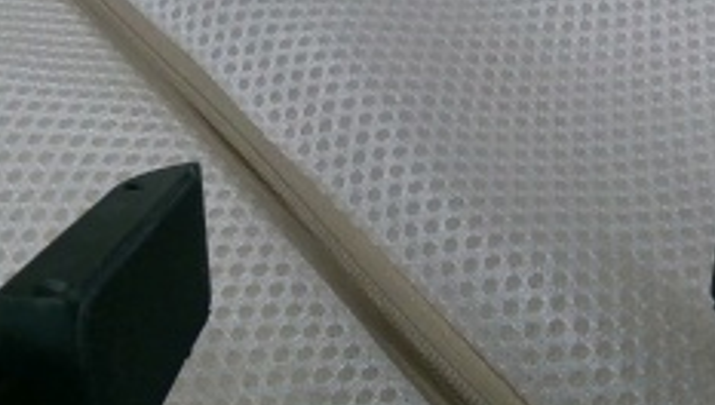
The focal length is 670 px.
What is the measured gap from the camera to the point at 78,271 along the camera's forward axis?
7.0 cm

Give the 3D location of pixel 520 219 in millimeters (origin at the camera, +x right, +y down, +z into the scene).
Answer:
(33, 3, 132)

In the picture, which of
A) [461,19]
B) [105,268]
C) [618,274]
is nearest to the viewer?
[105,268]

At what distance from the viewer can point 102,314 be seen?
69 millimetres

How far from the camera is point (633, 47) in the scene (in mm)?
143

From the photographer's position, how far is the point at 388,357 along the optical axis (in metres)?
0.128

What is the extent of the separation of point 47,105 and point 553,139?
4.34 inches

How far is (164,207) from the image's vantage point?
0.084 m

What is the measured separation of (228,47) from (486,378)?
0.090 m

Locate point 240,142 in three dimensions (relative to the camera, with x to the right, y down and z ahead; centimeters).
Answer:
(-2.5, -1.3, 14.4)

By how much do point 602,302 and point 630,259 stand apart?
0.035 feet

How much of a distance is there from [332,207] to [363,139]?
0.052ft

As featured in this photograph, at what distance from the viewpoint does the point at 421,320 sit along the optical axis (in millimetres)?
127

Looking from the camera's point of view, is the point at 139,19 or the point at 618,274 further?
the point at 139,19

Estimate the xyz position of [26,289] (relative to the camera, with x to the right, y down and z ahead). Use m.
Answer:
(-0.032, 0.008, 0.067)

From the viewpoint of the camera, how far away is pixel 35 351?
2.62 inches

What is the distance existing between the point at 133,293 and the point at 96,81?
9.3 cm

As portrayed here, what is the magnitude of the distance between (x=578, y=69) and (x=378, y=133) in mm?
47

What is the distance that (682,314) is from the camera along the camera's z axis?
12.1cm

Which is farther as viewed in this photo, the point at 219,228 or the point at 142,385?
the point at 219,228

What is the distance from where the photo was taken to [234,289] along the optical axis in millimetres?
134

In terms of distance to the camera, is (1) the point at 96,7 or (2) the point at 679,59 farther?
(1) the point at 96,7

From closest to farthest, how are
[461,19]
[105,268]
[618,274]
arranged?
1. [105,268]
2. [618,274]
3. [461,19]
